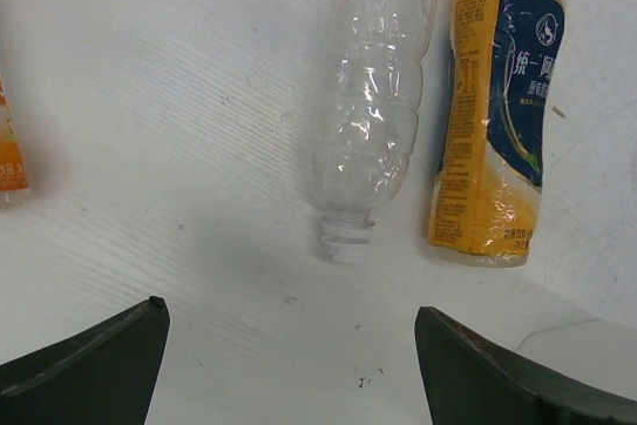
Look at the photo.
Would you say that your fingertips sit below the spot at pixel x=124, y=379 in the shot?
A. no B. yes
A. no
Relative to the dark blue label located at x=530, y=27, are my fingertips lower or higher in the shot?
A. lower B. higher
A. lower
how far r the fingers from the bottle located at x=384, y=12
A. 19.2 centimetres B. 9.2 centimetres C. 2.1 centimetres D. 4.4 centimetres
A. 19.2 centimetres
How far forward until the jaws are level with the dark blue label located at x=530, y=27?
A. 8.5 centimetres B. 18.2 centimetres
B. 18.2 centimetres
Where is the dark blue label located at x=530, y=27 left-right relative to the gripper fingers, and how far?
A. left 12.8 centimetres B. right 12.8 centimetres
B. right 12.8 centimetres
